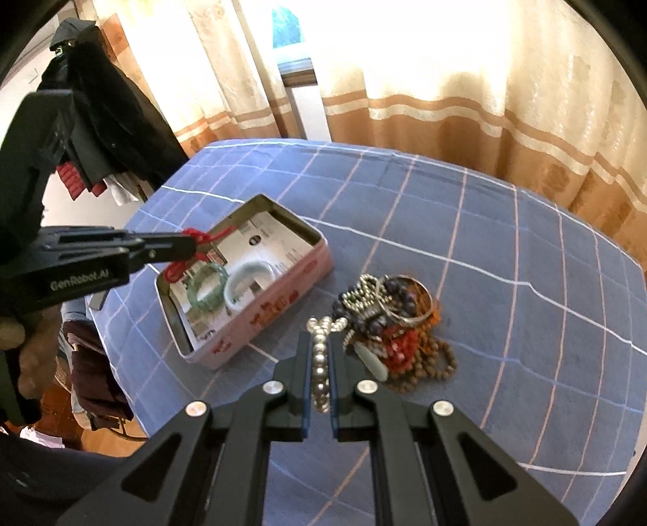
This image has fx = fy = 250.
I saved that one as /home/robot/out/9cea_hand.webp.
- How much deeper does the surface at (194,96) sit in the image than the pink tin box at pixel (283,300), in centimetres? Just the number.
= 51.2
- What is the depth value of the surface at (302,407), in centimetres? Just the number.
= 6.7
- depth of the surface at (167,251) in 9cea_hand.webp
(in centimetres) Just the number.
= 14.1
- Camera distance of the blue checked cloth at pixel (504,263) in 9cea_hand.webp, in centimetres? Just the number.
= 23.1
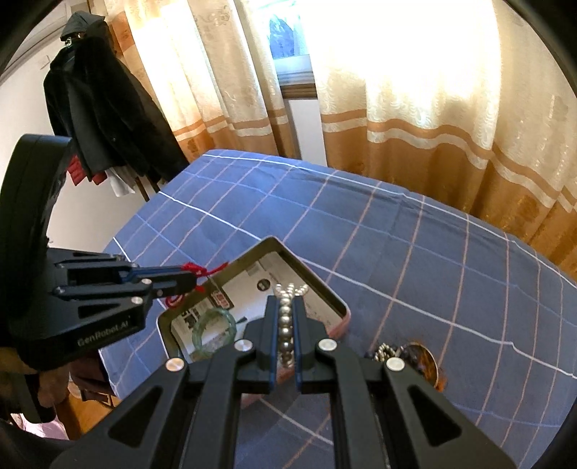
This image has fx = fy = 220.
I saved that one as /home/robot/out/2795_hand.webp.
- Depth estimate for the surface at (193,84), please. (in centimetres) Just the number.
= 72.4
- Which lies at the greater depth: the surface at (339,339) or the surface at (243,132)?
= surface at (243,132)
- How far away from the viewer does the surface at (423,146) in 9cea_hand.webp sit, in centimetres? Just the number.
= 61.8
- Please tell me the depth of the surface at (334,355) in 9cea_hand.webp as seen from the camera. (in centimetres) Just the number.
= 9.2
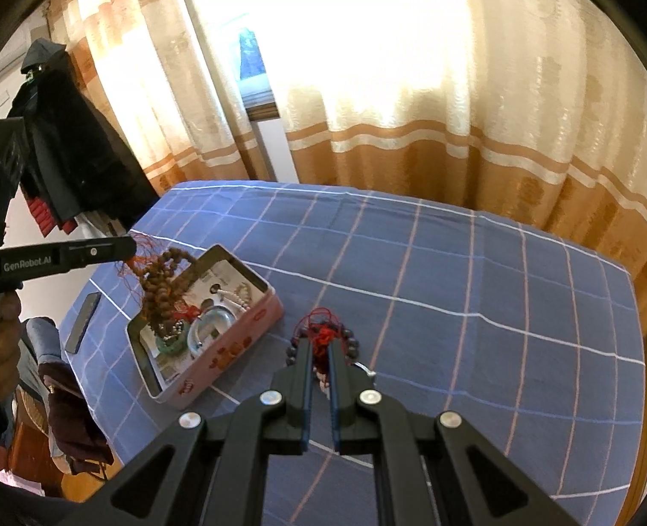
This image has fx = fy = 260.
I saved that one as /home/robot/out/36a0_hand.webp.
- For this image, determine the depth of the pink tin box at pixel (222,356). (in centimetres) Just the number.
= 26.8
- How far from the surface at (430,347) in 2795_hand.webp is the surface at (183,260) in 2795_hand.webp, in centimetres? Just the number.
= 39.3
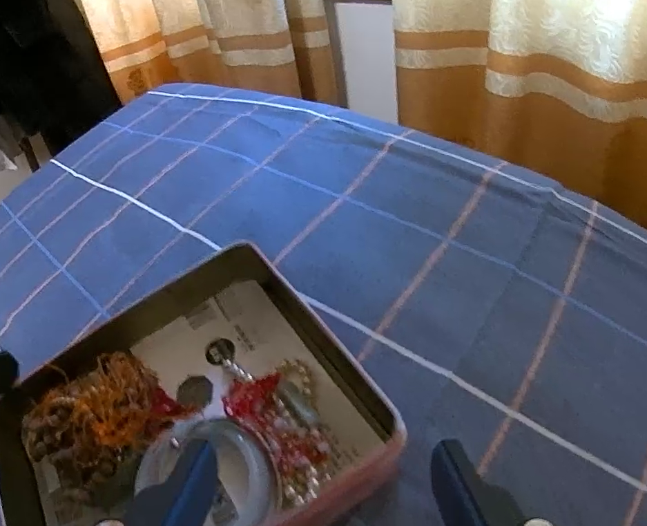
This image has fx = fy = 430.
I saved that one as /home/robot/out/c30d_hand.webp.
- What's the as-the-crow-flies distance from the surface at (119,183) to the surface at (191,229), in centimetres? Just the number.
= 14.2
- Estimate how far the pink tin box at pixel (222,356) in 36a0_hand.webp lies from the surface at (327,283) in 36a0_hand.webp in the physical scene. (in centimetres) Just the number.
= 15.9
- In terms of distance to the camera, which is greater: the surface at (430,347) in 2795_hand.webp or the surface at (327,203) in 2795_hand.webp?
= surface at (327,203) in 2795_hand.webp
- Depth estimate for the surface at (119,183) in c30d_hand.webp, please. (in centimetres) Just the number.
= 40.3
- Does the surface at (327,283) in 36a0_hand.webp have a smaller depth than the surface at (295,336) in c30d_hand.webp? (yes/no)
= no
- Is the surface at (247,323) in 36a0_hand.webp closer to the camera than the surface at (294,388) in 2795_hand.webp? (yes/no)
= no
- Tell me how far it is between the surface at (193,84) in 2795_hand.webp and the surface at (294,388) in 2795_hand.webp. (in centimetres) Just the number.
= 108.8
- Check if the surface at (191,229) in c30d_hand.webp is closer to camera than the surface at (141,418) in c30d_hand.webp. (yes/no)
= no
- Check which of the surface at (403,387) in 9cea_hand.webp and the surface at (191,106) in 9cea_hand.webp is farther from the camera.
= surface at (191,106) in 9cea_hand.webp
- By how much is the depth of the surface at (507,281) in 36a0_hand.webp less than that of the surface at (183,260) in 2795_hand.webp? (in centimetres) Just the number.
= 8.2
